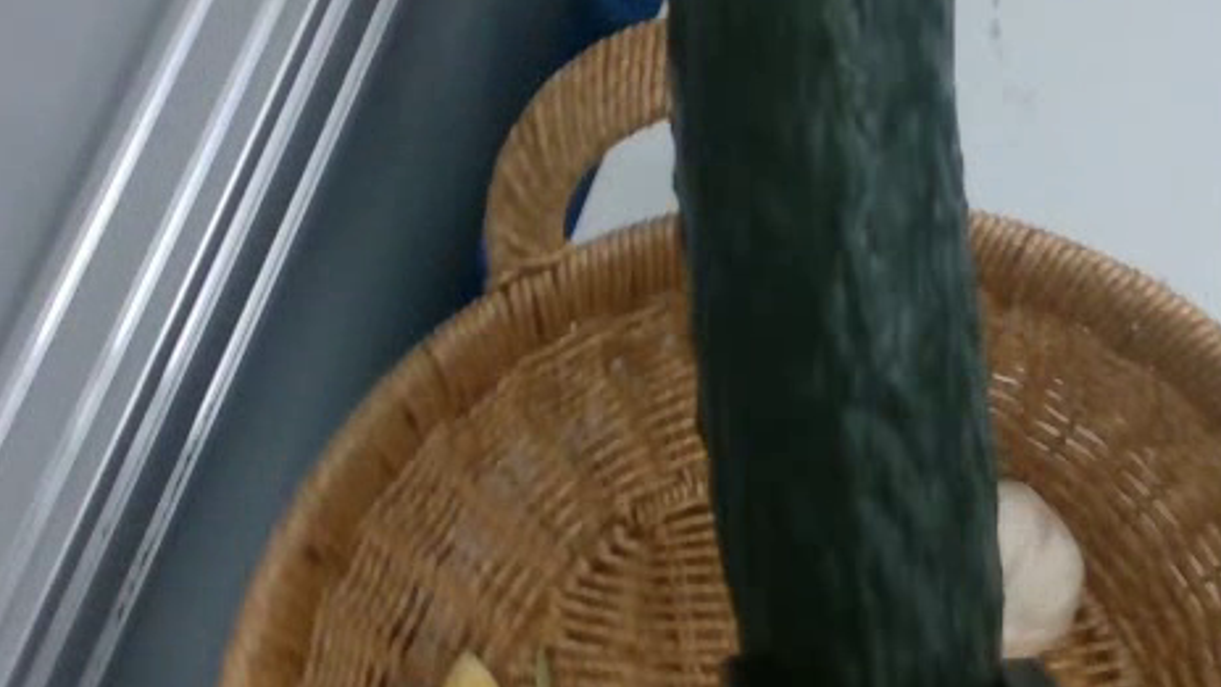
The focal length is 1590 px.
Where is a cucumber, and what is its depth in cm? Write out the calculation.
Position in the image: (819, 156)
Edge pixels: (701, 421), (984, 398)
Size in the image = sqrt((984 - 701)**2 + (421 - 398)**2) = 284 px
Real size ~ 2.8 cm
Distance from the camera = focal length * real size / size in the image = 1590 * 2.8 / 284 = 15.7 cm
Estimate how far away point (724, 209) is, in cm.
14.8
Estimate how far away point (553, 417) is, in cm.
43.4
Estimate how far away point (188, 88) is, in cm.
48.6
